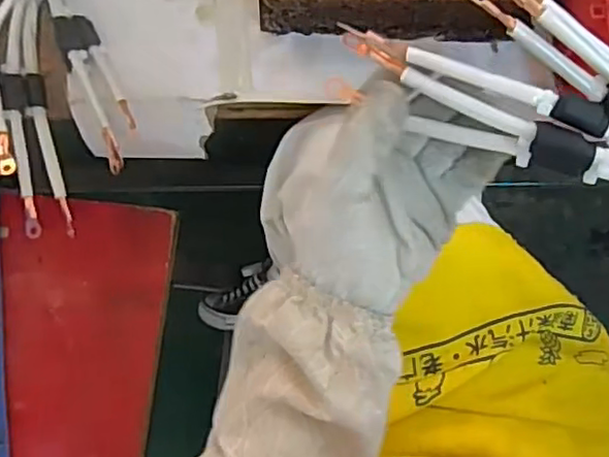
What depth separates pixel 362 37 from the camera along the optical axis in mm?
322

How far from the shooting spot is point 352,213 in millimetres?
326

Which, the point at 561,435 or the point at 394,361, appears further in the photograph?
the point at 561,435

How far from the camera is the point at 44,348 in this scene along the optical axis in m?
0.643

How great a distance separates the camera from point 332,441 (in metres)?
0.356

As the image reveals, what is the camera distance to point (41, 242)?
64.8 cm

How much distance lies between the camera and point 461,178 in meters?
0.358

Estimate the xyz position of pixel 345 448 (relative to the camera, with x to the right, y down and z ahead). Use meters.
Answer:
(0.025, 0.123, 0.359)

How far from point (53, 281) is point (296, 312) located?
38.1 cm

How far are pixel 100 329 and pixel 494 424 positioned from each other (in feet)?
1.266

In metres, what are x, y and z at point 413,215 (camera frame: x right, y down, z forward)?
(0.063, -0.007, 0.358)

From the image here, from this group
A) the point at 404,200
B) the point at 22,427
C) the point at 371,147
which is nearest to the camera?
the point at 371,147

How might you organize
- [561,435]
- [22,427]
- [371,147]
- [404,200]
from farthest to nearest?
[22,427]
[561,435]
[404,200]
[371,147]

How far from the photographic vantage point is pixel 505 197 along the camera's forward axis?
49.14 inches

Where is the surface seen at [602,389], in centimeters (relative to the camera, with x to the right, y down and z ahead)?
(22.5, 12.2, 45.3)

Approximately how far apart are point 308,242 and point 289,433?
0.337ft

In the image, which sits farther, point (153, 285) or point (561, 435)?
point (153, 285)

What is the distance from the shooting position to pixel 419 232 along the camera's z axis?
1.163 feet

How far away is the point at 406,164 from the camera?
35.4 cm

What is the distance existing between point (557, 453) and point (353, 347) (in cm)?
20.2

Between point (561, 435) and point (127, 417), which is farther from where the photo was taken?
point (127, 417)

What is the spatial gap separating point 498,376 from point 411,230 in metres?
0.163
